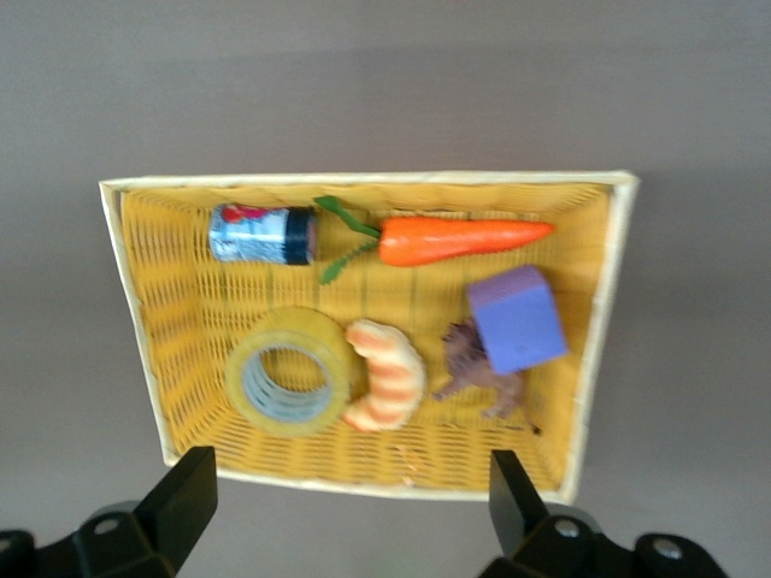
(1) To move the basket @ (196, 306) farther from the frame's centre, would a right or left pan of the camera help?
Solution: right
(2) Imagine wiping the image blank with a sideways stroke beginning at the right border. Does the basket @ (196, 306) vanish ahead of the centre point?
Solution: no
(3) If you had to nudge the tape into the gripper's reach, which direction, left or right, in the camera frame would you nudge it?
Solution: right
